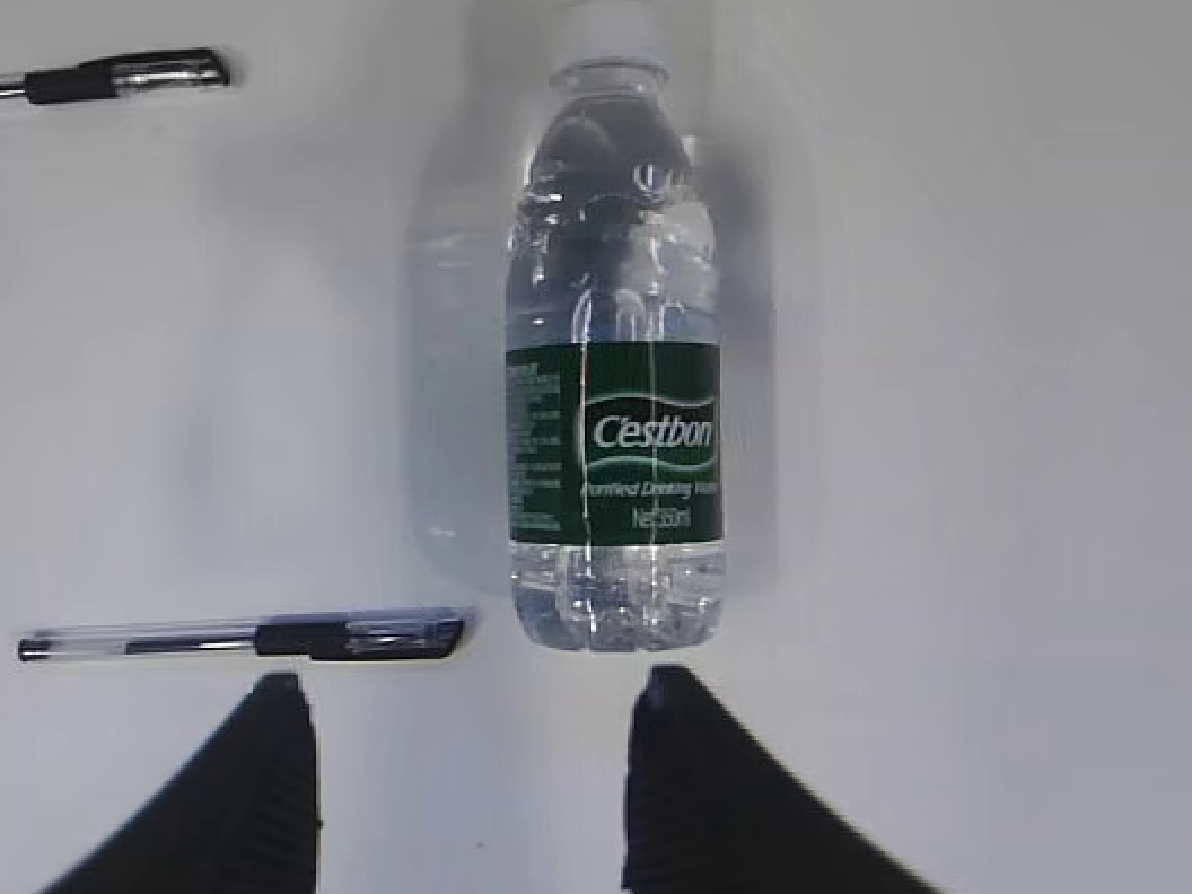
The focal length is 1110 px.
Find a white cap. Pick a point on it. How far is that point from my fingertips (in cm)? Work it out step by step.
Where the fingertips would meet: at (463, 701), depth: about 12.1 cm
White cap: at (601, 28), depth: about 30.0 cm
Forward = object depth - fingertip depth = 30.0 - 12.1 = 17.9 cm
Right of the fingertips: about 3.5 cm
Down from the fingertips: about -14.4 cm
Distance = sqrt(forward^2 + right^2 + down^2) = sqrt(17.9^2 + 3.5^2 + (-14.4)^2) = 23.2 cm
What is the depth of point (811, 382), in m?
0.33
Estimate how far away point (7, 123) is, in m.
0.37
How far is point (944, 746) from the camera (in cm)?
33.0
